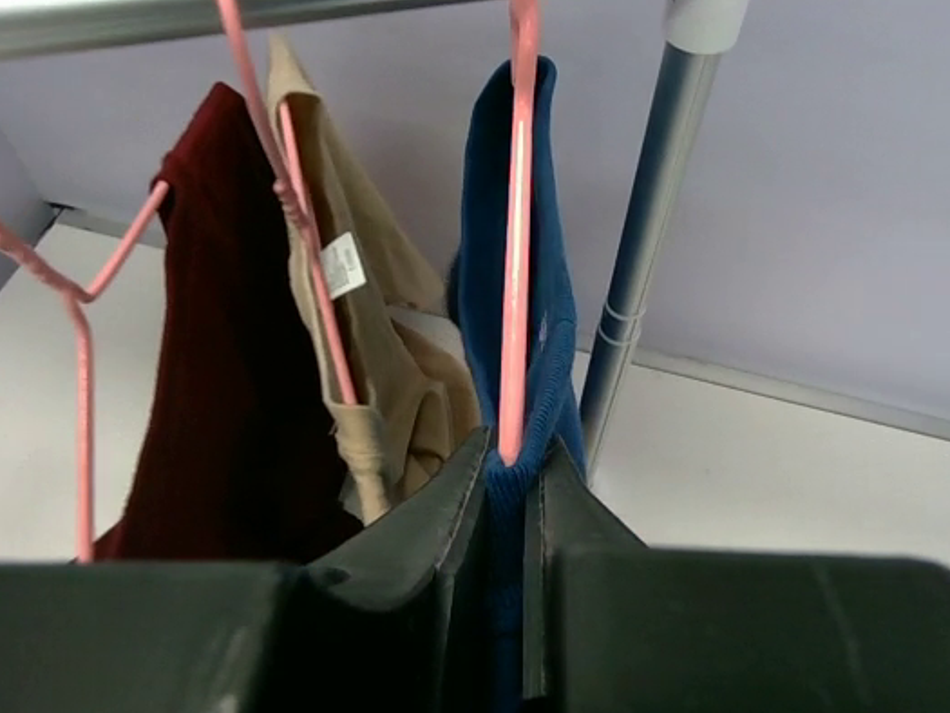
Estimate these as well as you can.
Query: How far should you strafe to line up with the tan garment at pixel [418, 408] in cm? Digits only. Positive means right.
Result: -9
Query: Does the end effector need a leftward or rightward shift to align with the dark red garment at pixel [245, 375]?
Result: left
